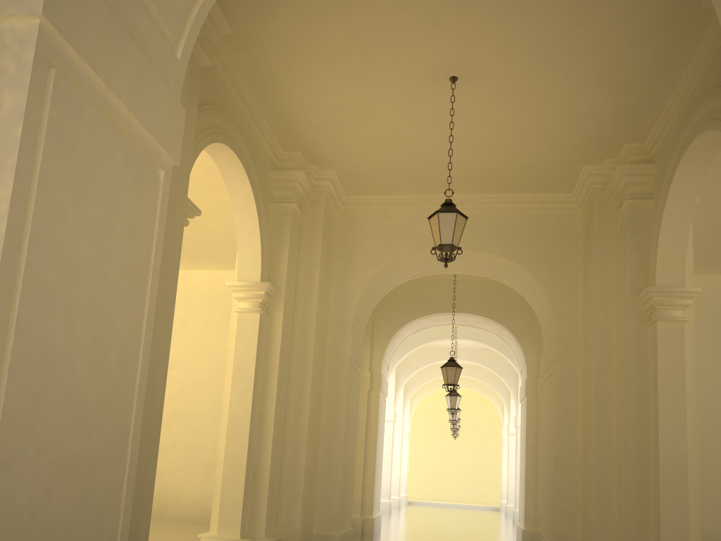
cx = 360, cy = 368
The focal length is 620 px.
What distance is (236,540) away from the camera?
28.4 ft

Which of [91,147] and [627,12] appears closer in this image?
[91,147]

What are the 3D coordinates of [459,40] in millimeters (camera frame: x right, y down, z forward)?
(1162, -3857, 7244)

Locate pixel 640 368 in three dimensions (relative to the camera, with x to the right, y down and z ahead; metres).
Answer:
(3.95, -0.01, 8.69)

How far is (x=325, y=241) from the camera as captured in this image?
10.9 m

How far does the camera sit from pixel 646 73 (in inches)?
300

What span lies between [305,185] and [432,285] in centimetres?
639

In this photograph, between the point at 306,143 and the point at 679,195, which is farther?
the point at 306,143

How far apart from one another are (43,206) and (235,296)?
6391 millimetres

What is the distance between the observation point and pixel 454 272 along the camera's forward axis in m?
12.5

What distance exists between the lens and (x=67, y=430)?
325 centimetres

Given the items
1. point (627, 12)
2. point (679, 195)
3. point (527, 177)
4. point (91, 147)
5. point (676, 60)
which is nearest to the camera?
point (91, 147)

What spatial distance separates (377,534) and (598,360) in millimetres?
8008

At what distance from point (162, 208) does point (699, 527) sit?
7816 mm

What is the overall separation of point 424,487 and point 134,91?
34.5 m

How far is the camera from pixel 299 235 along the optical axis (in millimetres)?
10467

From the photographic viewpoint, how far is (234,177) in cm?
869

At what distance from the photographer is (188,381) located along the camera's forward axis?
16.4 m

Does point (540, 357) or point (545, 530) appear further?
point (540, 357)

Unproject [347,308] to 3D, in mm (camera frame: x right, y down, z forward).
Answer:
(-240, -1120, 11372)

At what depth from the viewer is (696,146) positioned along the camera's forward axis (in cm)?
731

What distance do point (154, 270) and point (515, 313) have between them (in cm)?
1247

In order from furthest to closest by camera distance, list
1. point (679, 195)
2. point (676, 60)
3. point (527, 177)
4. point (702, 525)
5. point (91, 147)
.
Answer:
1. point (702, 525)
2. point (527, 177)
3. point (679, 195)
4. point (676, 60)
5. point (91, 147)
